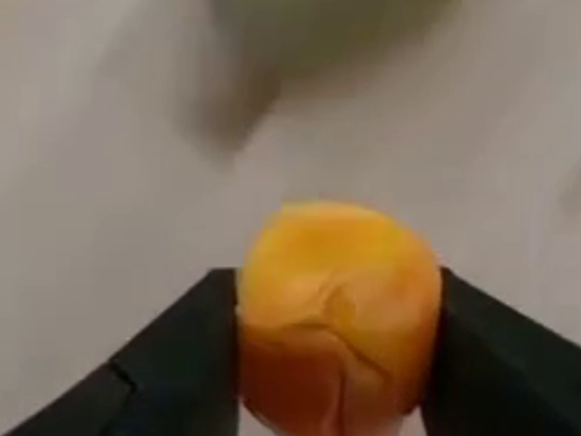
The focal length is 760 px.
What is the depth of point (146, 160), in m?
0.192
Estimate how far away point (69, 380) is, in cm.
17.8
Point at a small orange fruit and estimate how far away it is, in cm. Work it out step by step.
Position in the image: (340, 324)
Edge pixels: (271, 429), (397, 223)
Span in pixels = √((397 − 271)² + (429 − 223)²) = 241 px
True span ≈ 2.9 cm
Depth = focal length × true span / span in pixels = 760 × 2.9 / 241 = 9.1 cm
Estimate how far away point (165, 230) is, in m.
0.186
